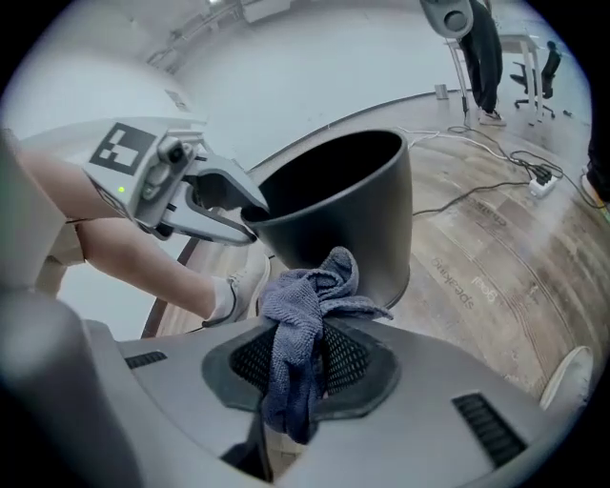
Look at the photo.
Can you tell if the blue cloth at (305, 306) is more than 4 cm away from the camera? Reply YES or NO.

YES.

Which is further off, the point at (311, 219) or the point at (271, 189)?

point at (271, 189)

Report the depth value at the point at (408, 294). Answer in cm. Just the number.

22.6

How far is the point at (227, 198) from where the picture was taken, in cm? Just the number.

17.4

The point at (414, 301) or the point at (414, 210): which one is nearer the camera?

point at (414, 301)

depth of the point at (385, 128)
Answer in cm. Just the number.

99.6

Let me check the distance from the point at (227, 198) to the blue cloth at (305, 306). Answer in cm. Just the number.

16.8

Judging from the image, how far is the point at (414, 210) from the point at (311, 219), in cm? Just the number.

39.1

